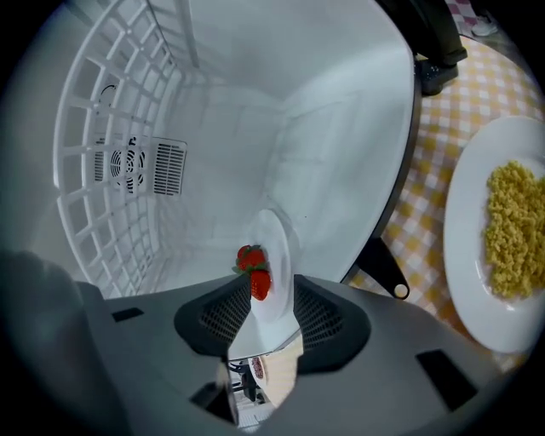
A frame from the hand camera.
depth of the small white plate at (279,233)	14.3 centimetres.
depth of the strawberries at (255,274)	14.6 centimetres.
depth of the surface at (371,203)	7.3 centimetres.
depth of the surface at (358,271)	11.4 centimetres.
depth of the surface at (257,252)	17.2 centimetres.
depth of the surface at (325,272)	9.6 centimetres.
